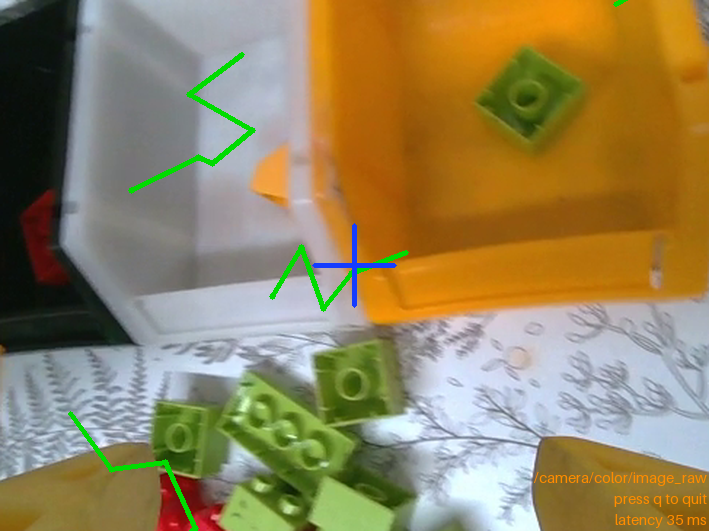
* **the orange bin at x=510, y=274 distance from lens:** 8 inches
